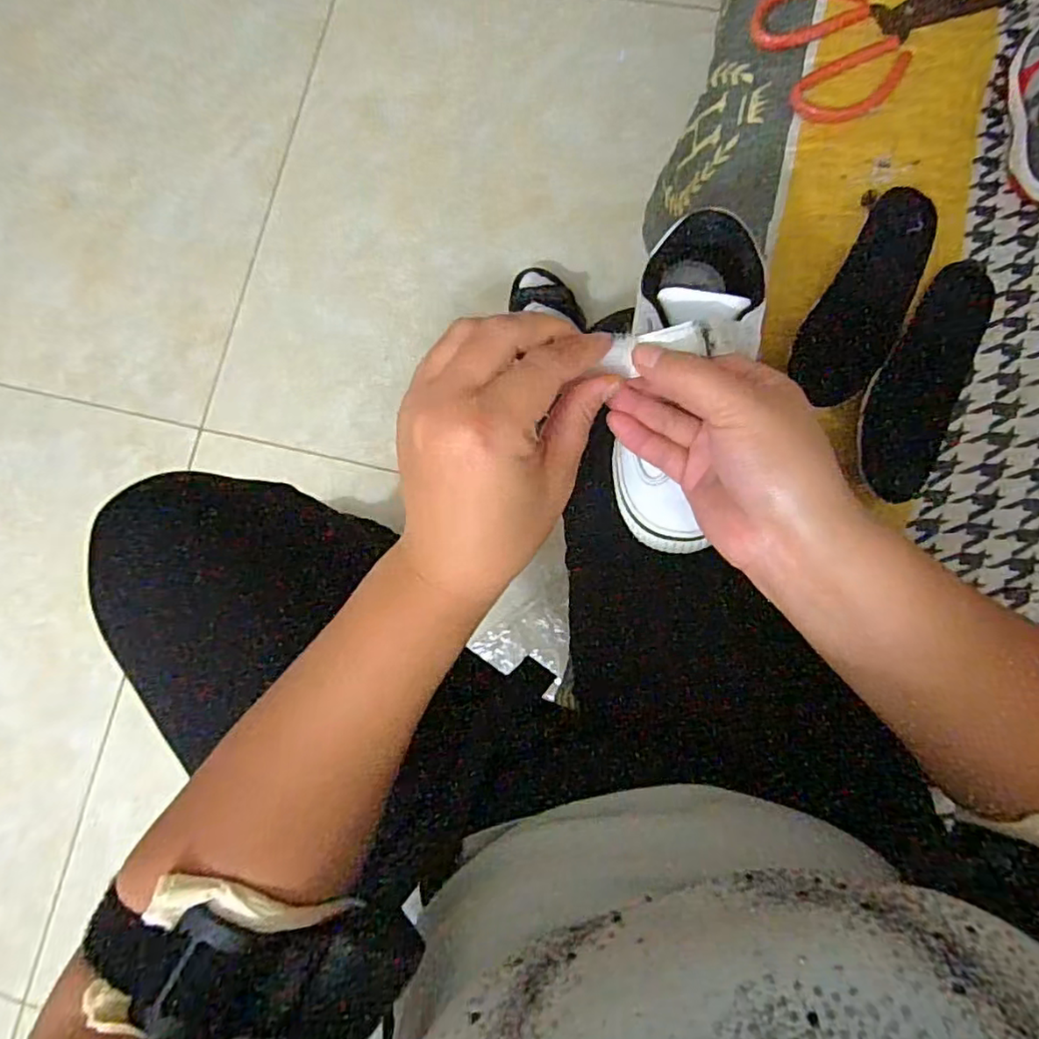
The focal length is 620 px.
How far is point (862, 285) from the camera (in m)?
0.442
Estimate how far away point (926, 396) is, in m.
0.438
